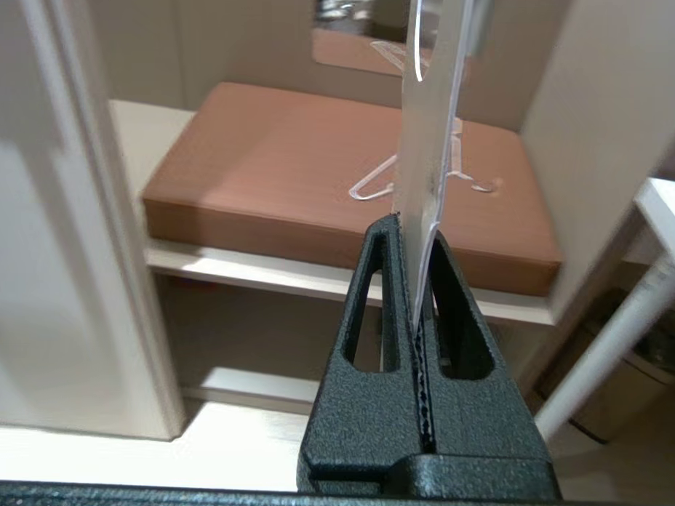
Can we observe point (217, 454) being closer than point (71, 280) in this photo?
No

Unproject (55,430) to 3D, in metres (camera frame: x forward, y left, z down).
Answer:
(0.963, 0.568, 0.359)

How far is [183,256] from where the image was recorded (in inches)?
30.73

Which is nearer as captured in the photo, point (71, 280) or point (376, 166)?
point (71, 280)

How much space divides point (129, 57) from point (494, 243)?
0.884m

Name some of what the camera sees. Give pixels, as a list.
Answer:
- sign (428, 124)

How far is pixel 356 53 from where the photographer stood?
100.2 cm

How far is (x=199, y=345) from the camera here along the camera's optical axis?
3.539 ft

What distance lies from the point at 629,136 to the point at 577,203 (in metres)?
0.140

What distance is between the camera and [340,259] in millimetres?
786

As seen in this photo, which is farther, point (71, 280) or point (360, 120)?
point (360, 120)

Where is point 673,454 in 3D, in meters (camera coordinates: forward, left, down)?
(1.064, -0.794, 0.476)

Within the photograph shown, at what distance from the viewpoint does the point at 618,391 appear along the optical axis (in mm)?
964

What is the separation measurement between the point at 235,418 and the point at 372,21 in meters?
0.883

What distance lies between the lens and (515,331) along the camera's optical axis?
2.927ft

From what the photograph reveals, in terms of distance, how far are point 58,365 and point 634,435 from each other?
1.238 m

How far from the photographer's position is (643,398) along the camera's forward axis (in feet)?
3.044

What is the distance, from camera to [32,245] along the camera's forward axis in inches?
24.52
